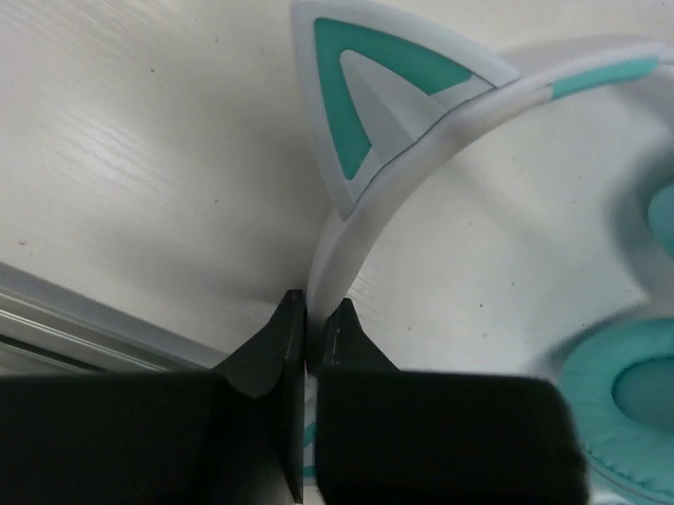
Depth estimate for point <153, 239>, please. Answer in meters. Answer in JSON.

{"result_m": 0.128}

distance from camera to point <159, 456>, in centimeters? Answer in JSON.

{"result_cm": 3.0}

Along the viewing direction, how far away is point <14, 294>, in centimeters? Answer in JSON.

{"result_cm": 12.9}

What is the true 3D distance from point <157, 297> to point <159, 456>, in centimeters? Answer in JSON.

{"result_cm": 11.8}

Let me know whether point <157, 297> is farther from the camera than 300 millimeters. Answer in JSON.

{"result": false}

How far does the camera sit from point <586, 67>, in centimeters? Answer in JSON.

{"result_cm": 9.5}

